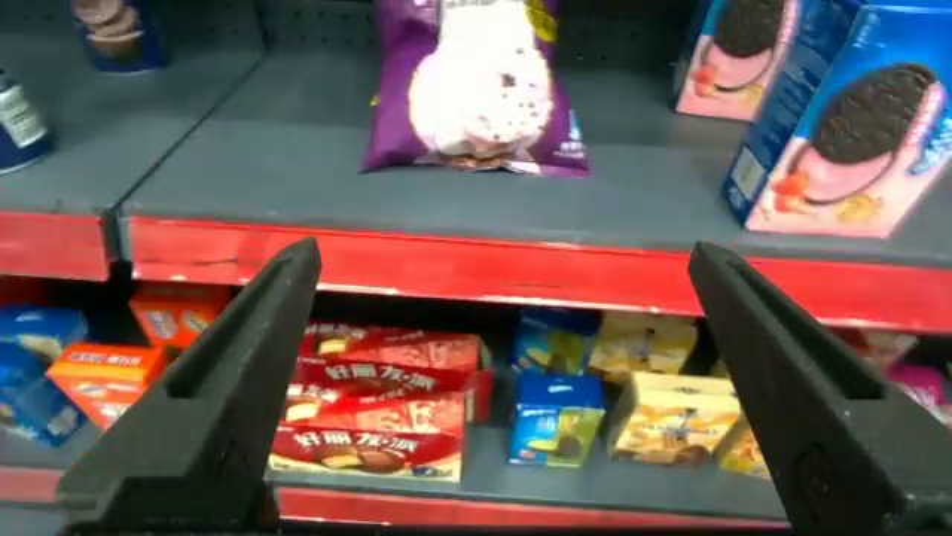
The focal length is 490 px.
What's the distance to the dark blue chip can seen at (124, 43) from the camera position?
454 millimeters
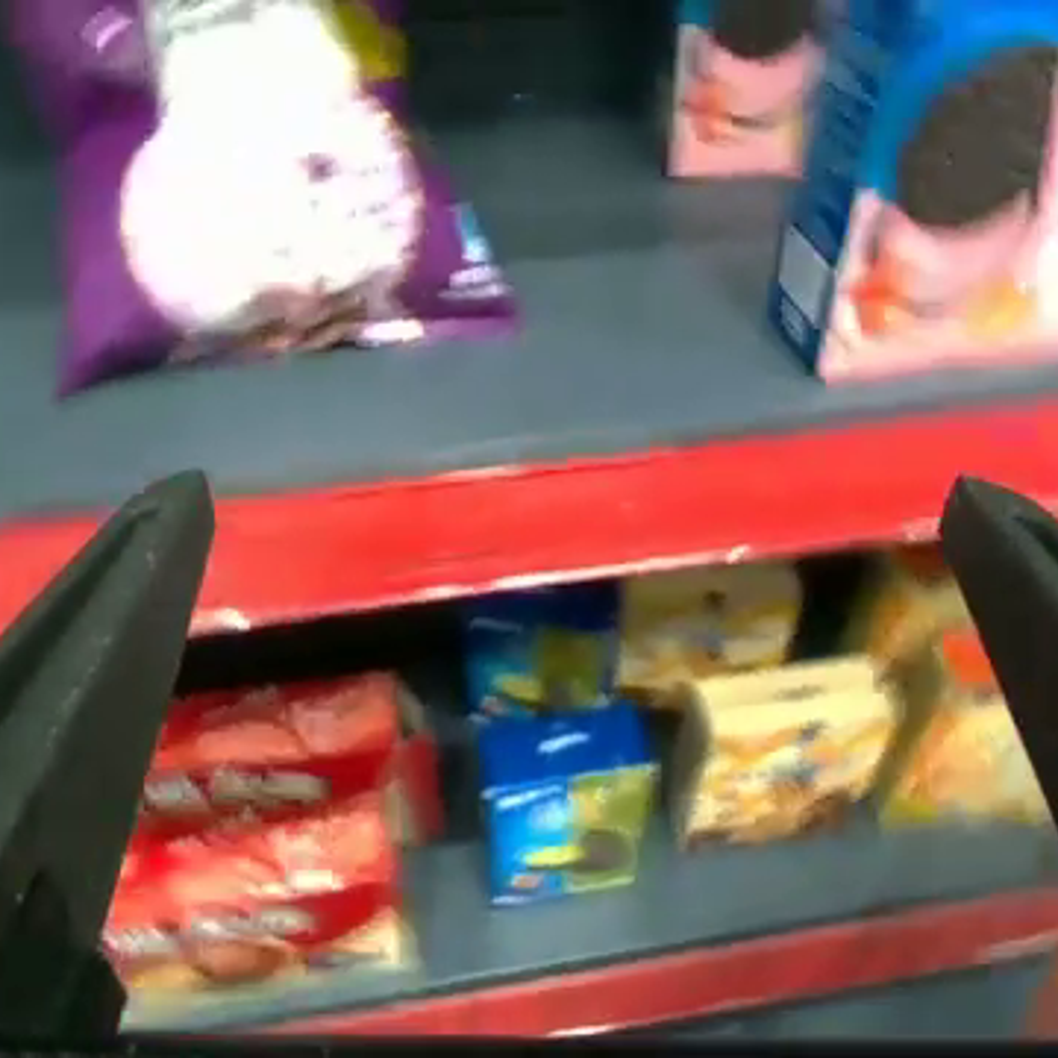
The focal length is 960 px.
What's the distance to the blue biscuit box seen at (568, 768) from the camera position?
565 millimeters
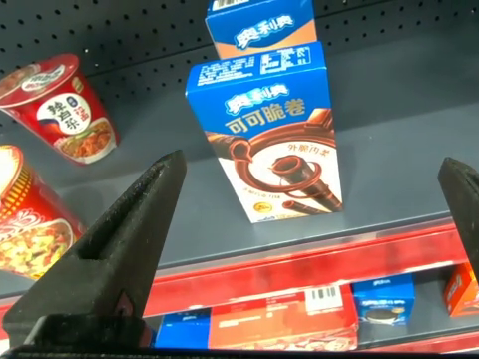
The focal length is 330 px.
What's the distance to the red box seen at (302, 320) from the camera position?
515 millimeters
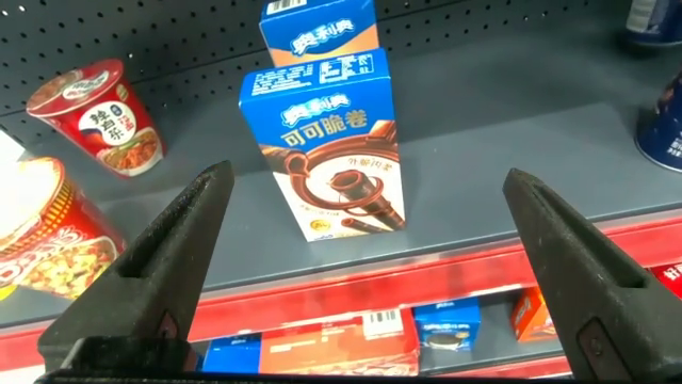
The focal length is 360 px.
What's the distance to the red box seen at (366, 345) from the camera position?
513 millimeters
